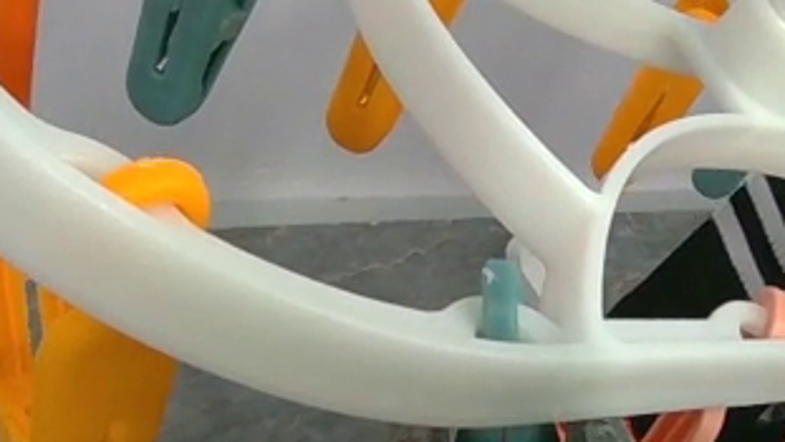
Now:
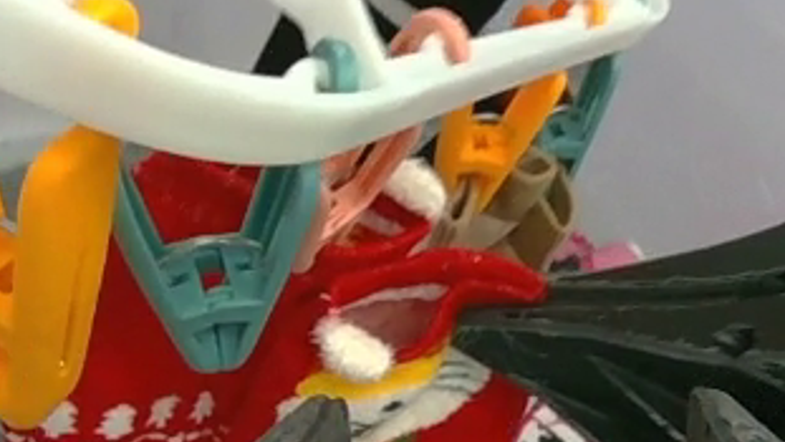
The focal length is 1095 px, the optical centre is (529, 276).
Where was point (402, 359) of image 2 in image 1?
out of view
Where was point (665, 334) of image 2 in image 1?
out of view
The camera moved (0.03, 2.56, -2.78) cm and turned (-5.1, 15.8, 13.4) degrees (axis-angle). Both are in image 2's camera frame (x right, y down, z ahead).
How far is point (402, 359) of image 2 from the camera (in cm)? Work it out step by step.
Same point in image 1: out of view, so can't triangulate
Depth by eye ≈ 26.8 cm
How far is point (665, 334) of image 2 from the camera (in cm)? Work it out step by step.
Same point in image 1: out of view, so can't triangulate
Depth by eye ≈ 24.9 cm
